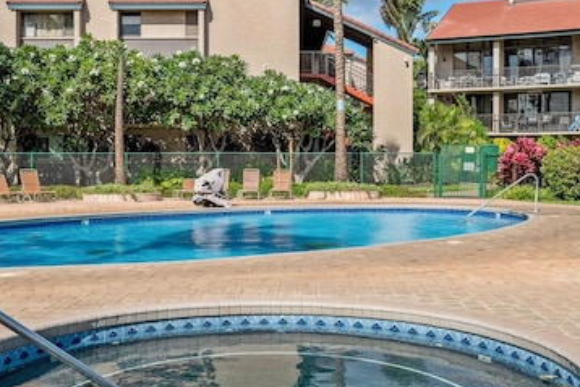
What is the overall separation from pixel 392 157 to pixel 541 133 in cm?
1306

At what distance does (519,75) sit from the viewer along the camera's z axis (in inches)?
1454

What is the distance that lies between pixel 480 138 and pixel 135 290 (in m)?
25.6

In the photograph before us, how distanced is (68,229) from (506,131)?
26.4 meters

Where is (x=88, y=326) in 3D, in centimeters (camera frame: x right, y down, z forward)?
(-174, 114, 601)

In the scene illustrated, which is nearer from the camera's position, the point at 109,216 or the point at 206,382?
the point at 206,382

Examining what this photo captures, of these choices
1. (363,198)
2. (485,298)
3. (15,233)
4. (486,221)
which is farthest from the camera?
(363,198)

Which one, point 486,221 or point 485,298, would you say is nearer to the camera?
point 485,298

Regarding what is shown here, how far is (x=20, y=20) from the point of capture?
87.1ft

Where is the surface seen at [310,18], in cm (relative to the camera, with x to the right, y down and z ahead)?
(87, -753, 2978)

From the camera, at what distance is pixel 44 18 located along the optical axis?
1054 inches

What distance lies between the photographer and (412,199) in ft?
70.1

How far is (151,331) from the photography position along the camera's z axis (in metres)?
6.35

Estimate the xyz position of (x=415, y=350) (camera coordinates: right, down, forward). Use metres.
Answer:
(1.09, 1.36, 6.07)

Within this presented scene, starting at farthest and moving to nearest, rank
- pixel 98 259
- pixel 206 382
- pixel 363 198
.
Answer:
pixel 363 198 → pixel 98 259 → pixel 206 382

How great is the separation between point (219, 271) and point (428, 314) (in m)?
3.27

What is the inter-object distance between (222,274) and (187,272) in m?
0.48

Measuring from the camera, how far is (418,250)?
10.6 m

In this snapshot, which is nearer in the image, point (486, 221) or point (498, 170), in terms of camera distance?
point (486, 221)

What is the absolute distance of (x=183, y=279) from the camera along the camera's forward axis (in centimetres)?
815

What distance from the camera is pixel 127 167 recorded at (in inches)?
927

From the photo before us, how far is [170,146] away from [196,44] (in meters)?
4.08

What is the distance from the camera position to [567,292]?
723 cm
